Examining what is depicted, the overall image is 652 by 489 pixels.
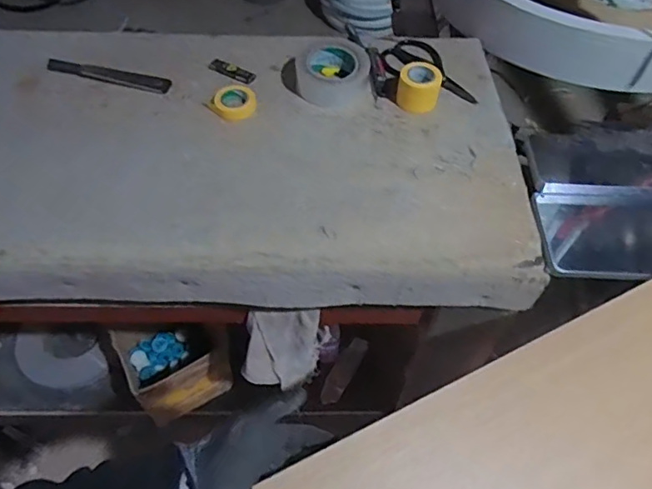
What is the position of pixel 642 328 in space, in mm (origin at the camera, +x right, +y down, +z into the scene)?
(361, 96, 617)

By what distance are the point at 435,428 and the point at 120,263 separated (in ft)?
1.420

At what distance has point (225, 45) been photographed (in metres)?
0.931

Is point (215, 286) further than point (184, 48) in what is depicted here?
No

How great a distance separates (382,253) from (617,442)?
0.333 m

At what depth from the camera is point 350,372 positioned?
1.217 metres

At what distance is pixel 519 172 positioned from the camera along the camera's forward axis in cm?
78.4

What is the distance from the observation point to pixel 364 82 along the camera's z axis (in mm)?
863

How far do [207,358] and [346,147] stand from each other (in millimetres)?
529

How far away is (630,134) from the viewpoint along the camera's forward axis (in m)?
0.830

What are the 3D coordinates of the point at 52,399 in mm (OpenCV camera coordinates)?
(-603, 342, 1198)

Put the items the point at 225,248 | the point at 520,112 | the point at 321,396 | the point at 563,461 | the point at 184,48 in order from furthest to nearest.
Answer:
1. the point at 520,112
2. the point at 321,396
3. the point at 184,48
4. the point at 225,248
5. the point at 563,461

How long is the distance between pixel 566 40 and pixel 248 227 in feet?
2.059

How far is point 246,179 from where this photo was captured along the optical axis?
77.8 cm

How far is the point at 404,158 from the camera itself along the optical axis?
2.604 ft

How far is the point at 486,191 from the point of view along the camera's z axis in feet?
2.511

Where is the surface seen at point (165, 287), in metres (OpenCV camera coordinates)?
(-0.215, 0.058, 0.722)

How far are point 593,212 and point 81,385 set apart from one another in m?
1.202

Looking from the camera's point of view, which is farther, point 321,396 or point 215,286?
point 321,396

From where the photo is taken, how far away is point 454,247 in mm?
720

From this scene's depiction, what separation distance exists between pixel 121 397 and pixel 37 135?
24.39 inches

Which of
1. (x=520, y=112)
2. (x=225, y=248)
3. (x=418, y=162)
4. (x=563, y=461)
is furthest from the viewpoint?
(x=520, y=112)

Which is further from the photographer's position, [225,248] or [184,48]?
[184,48]
